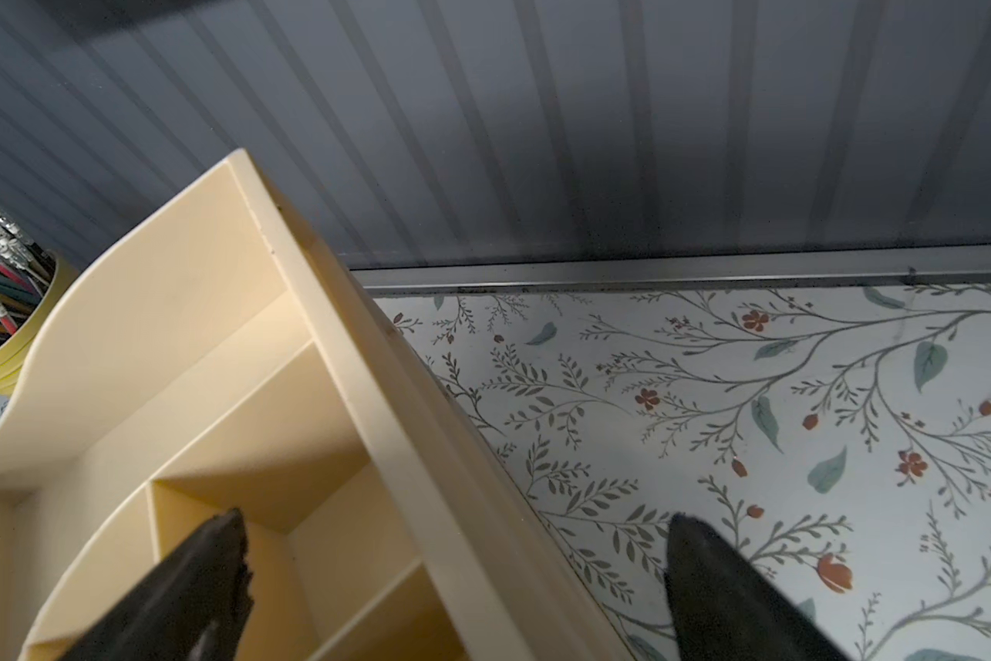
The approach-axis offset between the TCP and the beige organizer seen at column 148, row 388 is 10 centimeters.
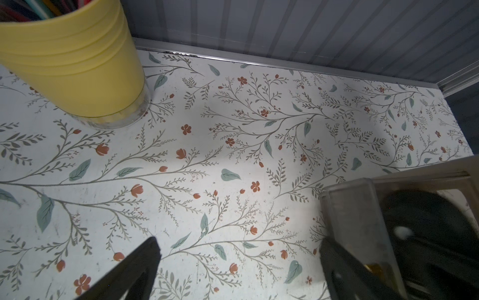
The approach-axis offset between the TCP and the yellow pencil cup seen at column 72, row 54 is 9 centimeters.
